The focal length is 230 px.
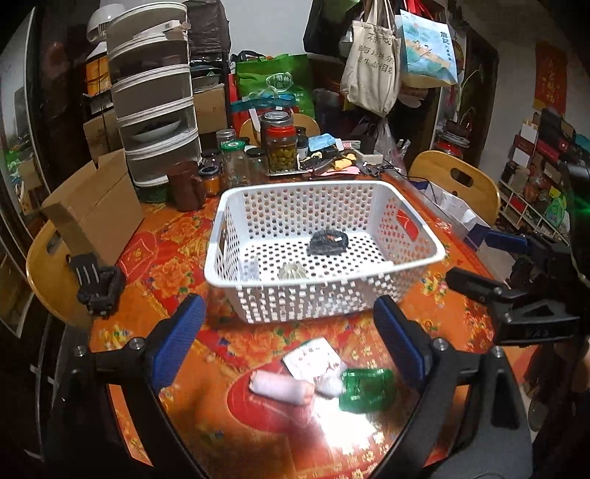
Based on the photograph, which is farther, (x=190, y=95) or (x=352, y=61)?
(x=352, y=61)

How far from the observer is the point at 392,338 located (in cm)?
8.7

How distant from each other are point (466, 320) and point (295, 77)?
116.8 cm

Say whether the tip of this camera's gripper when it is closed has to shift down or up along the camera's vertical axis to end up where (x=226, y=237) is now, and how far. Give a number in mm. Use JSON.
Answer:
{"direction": "up", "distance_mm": 28}

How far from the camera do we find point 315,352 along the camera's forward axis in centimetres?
27.4

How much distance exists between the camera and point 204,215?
0.536 m

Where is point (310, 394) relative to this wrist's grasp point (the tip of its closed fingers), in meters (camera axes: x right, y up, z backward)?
(0.026, -0.157, -0.088)

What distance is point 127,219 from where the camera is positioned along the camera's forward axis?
17.67 inches

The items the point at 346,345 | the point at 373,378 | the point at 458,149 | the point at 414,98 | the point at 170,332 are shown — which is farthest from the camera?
the point at 458,149

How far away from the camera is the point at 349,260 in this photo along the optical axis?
1.322ft

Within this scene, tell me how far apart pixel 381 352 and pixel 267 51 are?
1.507m

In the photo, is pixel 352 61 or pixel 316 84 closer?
pixel 352 61

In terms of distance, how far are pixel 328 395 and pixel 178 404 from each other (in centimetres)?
20.1

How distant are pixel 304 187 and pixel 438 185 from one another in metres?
0.646

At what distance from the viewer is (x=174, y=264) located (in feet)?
1.353

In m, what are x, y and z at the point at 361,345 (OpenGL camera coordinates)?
(0.106, -0.165, -0.291)

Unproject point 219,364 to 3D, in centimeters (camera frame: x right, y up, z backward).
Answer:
(-9.8, -18.5, -27.0)

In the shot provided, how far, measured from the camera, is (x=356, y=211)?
435 millimetres

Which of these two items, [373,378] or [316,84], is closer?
[373,378]

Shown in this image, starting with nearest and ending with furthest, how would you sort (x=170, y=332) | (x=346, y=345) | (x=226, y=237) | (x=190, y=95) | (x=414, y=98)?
1. (x=170, y=332)
2. (x=346, y=345)
3. (x=226, y=237)
4. (x=190, y=95)
5. (x=414, y=98)

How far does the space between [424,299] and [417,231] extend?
133 millimetres

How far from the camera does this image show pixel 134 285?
36.5 cm

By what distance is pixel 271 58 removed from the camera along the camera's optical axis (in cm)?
88.2

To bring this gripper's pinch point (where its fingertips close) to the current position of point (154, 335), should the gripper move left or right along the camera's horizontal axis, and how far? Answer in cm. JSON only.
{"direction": "left", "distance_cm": 5.5}

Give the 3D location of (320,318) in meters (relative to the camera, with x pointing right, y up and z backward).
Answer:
(0.048, -0.132, -0.331)

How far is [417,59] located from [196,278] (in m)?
0.994

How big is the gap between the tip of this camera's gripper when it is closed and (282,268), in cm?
25.6
